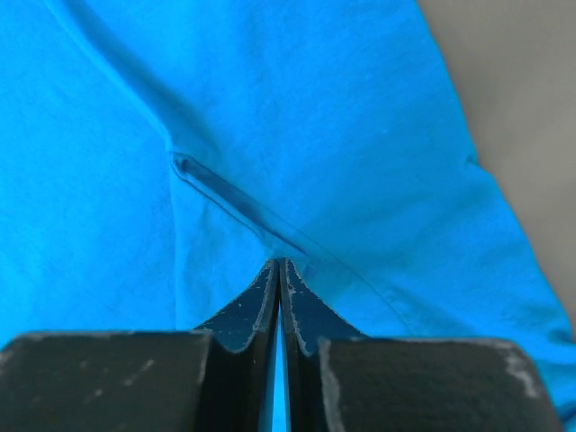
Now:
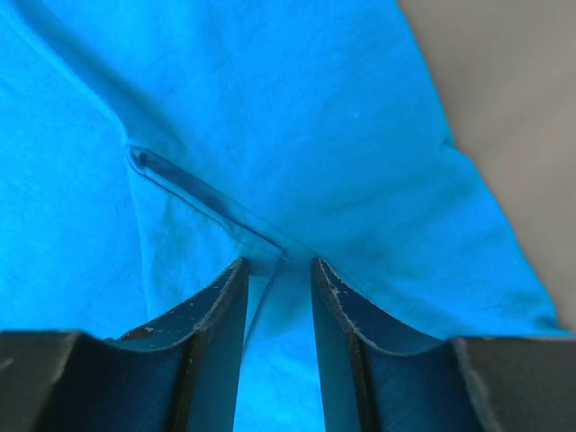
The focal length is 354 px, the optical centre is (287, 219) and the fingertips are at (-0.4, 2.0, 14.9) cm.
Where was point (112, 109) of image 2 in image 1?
[159, 118]
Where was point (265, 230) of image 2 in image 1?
[293, 237]
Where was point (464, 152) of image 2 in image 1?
[486, 168]
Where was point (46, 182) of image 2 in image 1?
[89, 182]
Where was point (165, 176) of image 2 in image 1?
[204, 182]
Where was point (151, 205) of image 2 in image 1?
[189, 209]
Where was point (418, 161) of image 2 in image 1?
[440, 176]
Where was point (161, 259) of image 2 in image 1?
[194, 259]
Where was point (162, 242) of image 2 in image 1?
[196, 243]
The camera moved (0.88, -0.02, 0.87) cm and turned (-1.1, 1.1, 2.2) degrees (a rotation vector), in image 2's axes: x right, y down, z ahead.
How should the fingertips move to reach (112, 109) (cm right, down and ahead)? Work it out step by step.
In image 1: (159, 118)
Lens distortion: small
Corrected for the turn = (159, 118) rotated by (1.1, -1.1, -2.2) degrees = (147, 115)
Shift in x = 147 - 112 = 35 px
Pixels from centre = 147 - 287 = -140 px
Depth = (focal length * move right - pixels from centre * move ahead) / shift = (354 * 0.88 - (-140) * 0.87) / 35 = (311.52 - (-121.8)) / 35 = 433.32 / 35 = 12.4 cm
Right of the camera = (x - centre x) * depth / focal length = (112 - 287) * 12.4 / 354 = -6.1 cm
Down from the camera = (y - centre y) * depth / focal length = (109 - 219) * 12.4 / 354 = -3.9 cm
From the fingertips = (right, down, depth) - fingertips = (-6.1, -3.9, 12.4) - (-0.4, 2.0, 14.9) = (-5.7, -5.9, -2.5) cm
Between the fingers? no
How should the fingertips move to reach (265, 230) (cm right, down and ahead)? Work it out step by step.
In image 1: (293, 237)
Lens distortion: small
Corrected for the turn = (293, 237) rotated by (1.1, -1.1, -2.2) degrees = (287, 230)
Shift in x = 287 - 265 = 22 px
Pixels from centre = 287 - 287 = 0 px
Depth = (focal length * move right - pixels from centre * move ahead) / shift = (354 * 0.88 - 0 * 0.87) / 22 = (311.52 - 0) / 22 = 311.52 / 22 = 14.2 cm
Right of the camera = (x - centre x) * depth / focal length = (265 - 287) * 14.2 / 354 = -0.9 cm
Down from the camera = (y - centre y) * depth / focal length = (230 - 219) * 14.2 / 354 = 0.4 cm
From the fingertips = (right, down, depth) - fingertips = (-0.9, 0.4, 14.2) - (-0.4, 2.0, 14.9) = (-0.5, -1.6, -0.7) cm
Between the fingers? maybe
